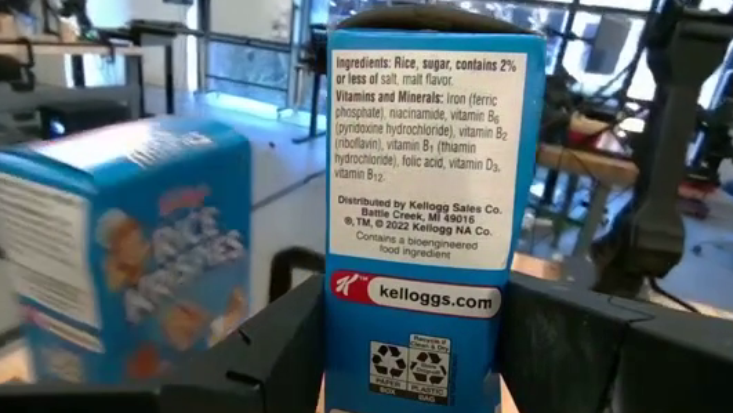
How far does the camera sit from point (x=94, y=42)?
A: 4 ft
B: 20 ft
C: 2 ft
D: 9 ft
D
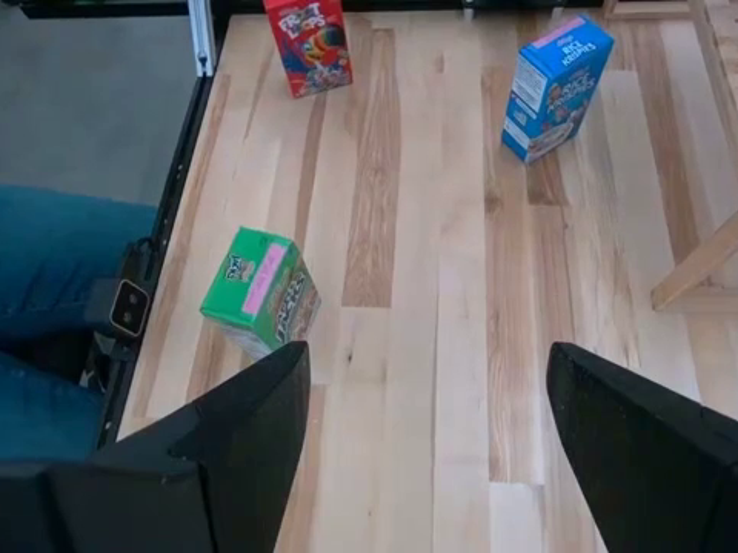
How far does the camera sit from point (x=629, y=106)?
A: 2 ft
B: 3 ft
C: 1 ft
A
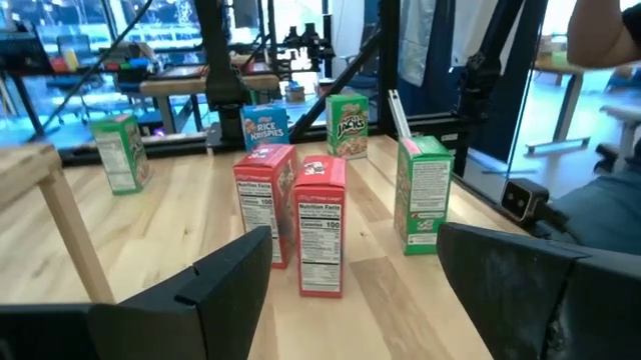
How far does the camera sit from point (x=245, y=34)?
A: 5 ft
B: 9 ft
B
